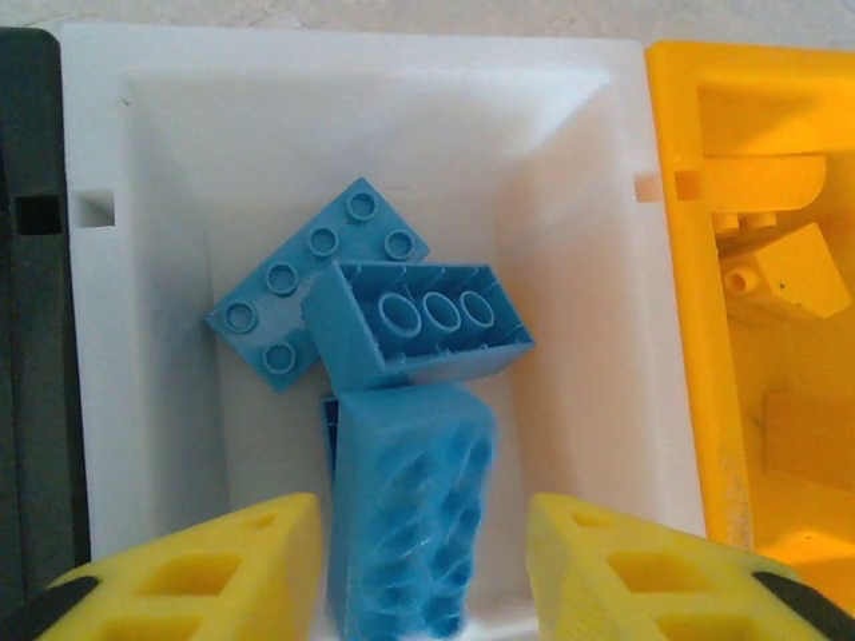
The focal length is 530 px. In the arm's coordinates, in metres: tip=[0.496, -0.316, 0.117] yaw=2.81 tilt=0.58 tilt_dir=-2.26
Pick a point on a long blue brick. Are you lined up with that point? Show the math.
Long blue brick: pixel (401, 454)
Going straight down, the gripper lands at: (411, 505)
Error right in the image ≈ -0.003 m
Error up in the image ≈ 0.011 m
Image right, in the arm's axes = (cos(yaw), sin(yaw)) = (cos(2.81), sin(2.81)) = (-0.946, 0.326)
Image up, in the arm's axes = (-sin(yaw), cos(yaw)) = (-0.326, -0.946)
Move = error right × image right + error up × image up = -0.003 × (-0.946, 0.326) + 0.011 × (-0.326, -0.946) = (-0.001, -0.011) m
Target = tip + move = (0.496, -0.316) + (-0.001, -0.011) = (0.495, -0.327) m
Distance to move = √((-0.001)² + (-0.011)²) = 0.011 m
Lined up (within 0.02 m)? 0.011 < 0.02, so yes
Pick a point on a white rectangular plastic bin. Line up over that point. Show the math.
White rectangular plastic bin: pixel (160, 134)
Going straight down, the gripper lands at: (411, 505)
Error right in the image ≈ -0.052 m
Error up in the image ≈ 0.078 m
Image right, in the arm's axes = (cos(yaw), sin(yaw)) = (cos(2.81), sin(2.81)) = (-0.946, 0.326)
Image up, in the arm's axes = (-sin(yaw), cos(yaw)) = (-0.326, -0.946)
Move = error right × image right + error up × image up = -0.052 × (-0.946, 0.326) + 0.078 × (-0.326, -0.946) = (0.024, -0.091) m
Target = tip + move = (0.496, -0.316) + (0.024, -0.091) = (0.520, -0.407) m
Distance to move = √(0.024² + (-0.091)²) = 0.094 m
Lined up to begin with (within 0.02 m)? 0.094 ≥ 0.02, so no
